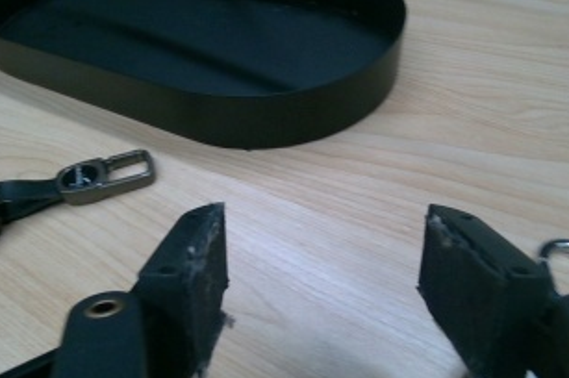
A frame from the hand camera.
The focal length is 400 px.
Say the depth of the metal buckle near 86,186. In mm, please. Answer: About 175 millimetres from the camera.
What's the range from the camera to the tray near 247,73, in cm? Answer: The camera is 23.4 centimetres from the tray near 247,73.
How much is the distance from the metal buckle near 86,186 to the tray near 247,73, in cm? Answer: approx 11.2 centimetres
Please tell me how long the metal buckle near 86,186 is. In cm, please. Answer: Around 4.1 centimetres, longest side.
